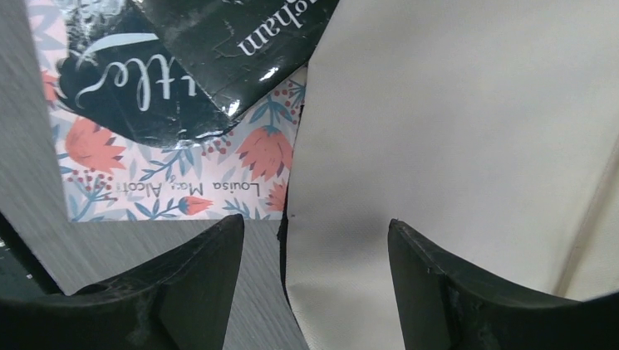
Along the viewing direction, how far away is point 164,145? In cm, please.
Answer:
about 18.7cm
Let me know the depth of point 40,151. In cm, please.
Answer:
about 22.1cm
Kindly provide the distance between point 432,93 and point 164,145. In cm, please.
Answer:
about 13.5cm
What is the direct line distance between point 427,269 and point 421,225? In cm, please.
Answer:
about 9.4cm
How much is the distance from point 459,324 to point 176,217? In cm, please.
Answer:
about 16.4cm
Which sits further from the lens, point 427,269 or point 432,93?
Answer:
point 432,93
Which is at less depth: point 459,324 or point 421,225?
Answer:
point 459,324
Say the depth of point 176,217. In cm, please.
Answer:
about 19.8cm
